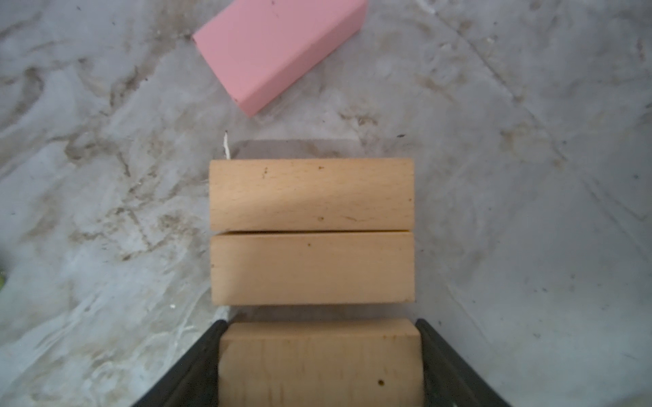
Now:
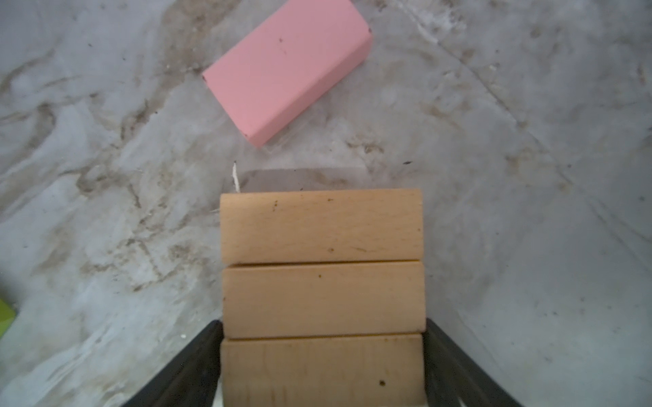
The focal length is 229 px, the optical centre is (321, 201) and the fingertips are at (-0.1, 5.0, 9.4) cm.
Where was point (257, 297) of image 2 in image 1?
[245, 265]
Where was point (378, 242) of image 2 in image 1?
[369, 211]
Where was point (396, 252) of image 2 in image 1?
[386, 222]
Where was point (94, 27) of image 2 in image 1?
out of view
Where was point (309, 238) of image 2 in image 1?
[299, 206]
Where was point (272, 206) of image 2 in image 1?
[262, 173]
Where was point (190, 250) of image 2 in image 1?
[180, 220]
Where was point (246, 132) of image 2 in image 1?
[237, 97]
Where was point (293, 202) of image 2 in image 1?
[284, 169]
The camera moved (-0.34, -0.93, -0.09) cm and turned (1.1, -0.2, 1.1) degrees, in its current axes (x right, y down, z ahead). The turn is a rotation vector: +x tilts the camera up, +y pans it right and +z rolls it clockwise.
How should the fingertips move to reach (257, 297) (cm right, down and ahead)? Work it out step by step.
Same point in image 1: (245, 265)
Lens distortion: small
With the camera's turn undone = (245, 265) rotated by (-1.1, 0.2, -1.1) degrees = (247, 271)
Shift in y = 271 - 297 = -26 px
Pixels from centre = 271 - 201 = 70 px
Depth = (focal length * move down - pixels from centre * move ahead) / shift = (229 * (-0.93) - 70 * (-0.09)) / (-26) = (-212.97 - (-6.3)) / (-26) = -206.67 / (-26) = 7.9 cm
Right of the camera: about -2.2 cm
Down from the camera: about 3.1 cm
Offset = (right, down, depth) - fingertips = (-2.2, 3.1, 7.9) - (-0.1, 5.0, 9.4) = (-2.1, -1.9, -1.5) cm
If I closed now, would that point be between the fingertips? no
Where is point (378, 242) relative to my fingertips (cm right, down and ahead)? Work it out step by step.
Same point in image 1: (369, 211)
Lens distortion: small, but non-square pixels can throw off triangulation
Estimated depth: about 8.3 cm
Right of the camera = (x - centre x) * depth / focal length = (378 - 321) * 8.3 / 229 = 2.1 cm
Down from the camera = (y - centre y) * depth / focal length = (242 - 201) * 8.3 / 229 = 1.5 cm
Offset = (right, down, depth) - fingertips = (2.1, 1.5, 8.3) - (-0.1, 5.0, 9.4) = (2.2, -3.5, -1.1) cm
If I closed now, would that point be between the fingertips? no
